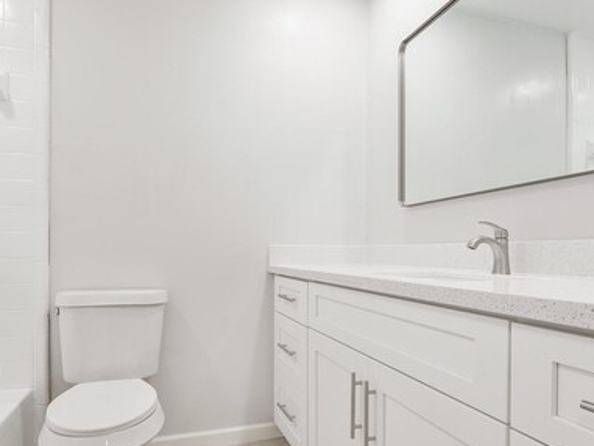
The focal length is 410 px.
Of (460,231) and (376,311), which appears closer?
(376,311)

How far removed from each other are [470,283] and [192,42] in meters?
1.60

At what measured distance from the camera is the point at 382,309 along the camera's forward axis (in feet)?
3.25

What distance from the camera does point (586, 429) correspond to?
1.81 feet

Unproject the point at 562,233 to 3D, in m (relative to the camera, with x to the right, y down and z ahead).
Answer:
(0.73, 0.03, 1.18)

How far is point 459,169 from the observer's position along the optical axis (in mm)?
1563

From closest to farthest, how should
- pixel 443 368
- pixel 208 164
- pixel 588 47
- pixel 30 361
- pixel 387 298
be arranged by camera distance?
pixel 443 368 < pixel 387 298 < pixel 588 47 < pixel 30 361 < pixel 208 164

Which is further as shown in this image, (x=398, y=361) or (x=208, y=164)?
(x=208, y=164)

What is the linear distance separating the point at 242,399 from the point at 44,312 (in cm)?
93

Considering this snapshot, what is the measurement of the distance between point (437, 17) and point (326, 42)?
61 cm

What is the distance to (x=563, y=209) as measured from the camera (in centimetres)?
118

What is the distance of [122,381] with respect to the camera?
145 centimetres

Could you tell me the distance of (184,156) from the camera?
6.07 feet

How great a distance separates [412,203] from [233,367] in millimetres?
1087

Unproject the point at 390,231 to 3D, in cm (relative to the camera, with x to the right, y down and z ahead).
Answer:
(43, 5, 193)

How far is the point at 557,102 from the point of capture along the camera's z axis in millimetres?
1227

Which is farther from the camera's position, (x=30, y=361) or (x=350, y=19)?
(x=350, y=19)

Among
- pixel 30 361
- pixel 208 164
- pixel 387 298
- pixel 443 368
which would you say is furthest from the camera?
pixel 208 164

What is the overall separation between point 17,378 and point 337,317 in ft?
4.16

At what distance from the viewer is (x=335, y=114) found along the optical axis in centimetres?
213

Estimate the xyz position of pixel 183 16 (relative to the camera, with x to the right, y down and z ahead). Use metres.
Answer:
(-0.51, -0.92, 1.90)

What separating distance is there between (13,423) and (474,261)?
171cm

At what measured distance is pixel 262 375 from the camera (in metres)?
1.90
